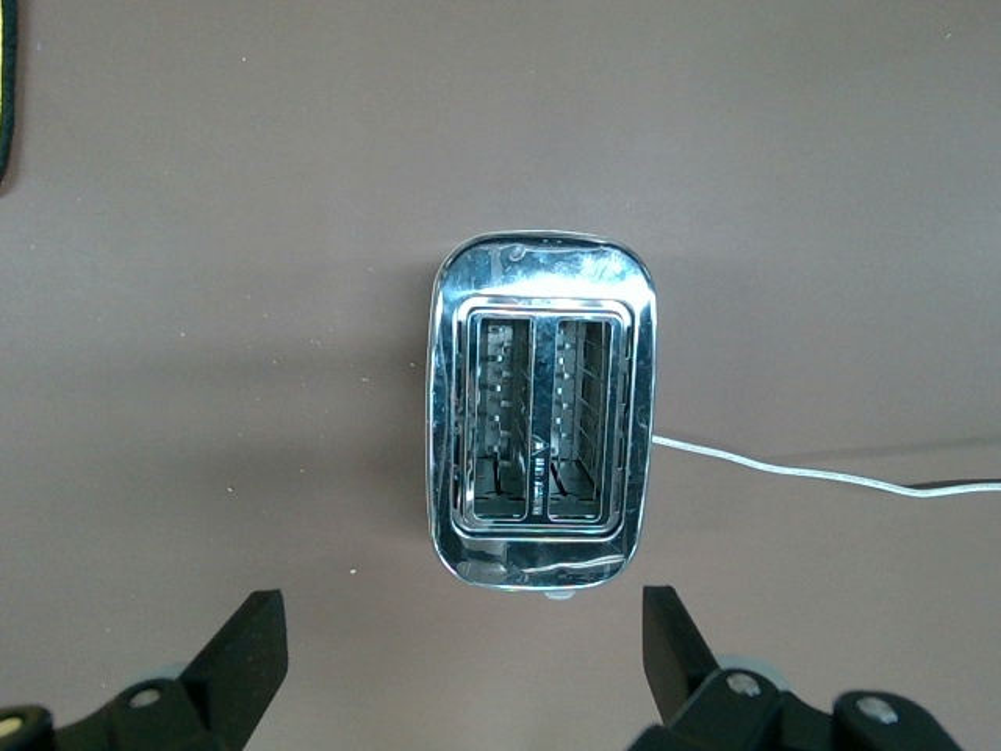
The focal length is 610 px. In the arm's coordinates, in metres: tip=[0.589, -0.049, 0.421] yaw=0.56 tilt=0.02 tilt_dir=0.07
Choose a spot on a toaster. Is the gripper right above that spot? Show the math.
Toaster: pixel (540, 431)
Where the gripper would land: (477, 419)
Offset right in the picture ~ 0.043 m
Offset up in the picture ~ -0.010 m
Picture right, in the arm's axes = (cos(yaw), sin(yaw)) = (cos(0.56), sin(0.56)) = (0.847, 0.531)
Picture up, in the arm's axes = (-sin(yaw), cos(yaw)) = (-0.531, 0.847)
Move = offset right * picture right + offset up * picture up = 0.043 * (0.847, 0.531) + (-0.010) * (-0.531, 0.847) = (0.042, 0.014) m
Target = tip + move = (0.589, -0.049) + (0.042, 0.014) = (0.631, -0.035) m
Distance to move = sqrt(0.042**2 + 0.014**2) = 0.044 m
Lined up (within 0.02 m)? 0.044 >= 0.02, so no
